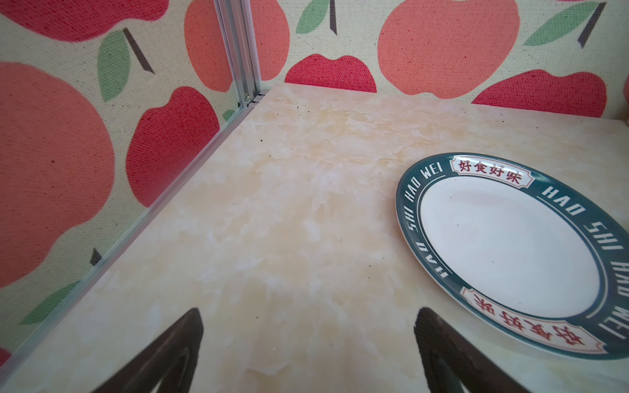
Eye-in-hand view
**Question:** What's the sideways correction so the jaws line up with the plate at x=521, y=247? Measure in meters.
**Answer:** right by 0.187 meters

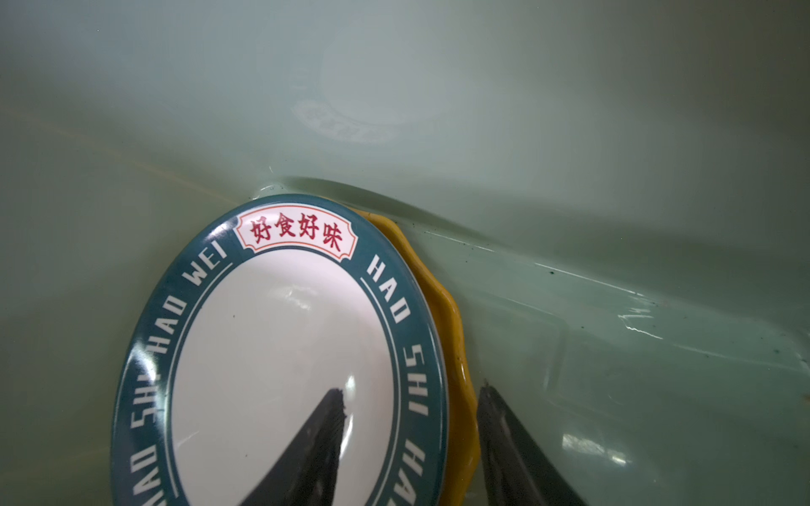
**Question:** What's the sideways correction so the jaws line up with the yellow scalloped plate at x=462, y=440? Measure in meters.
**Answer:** right by 0.023 meters

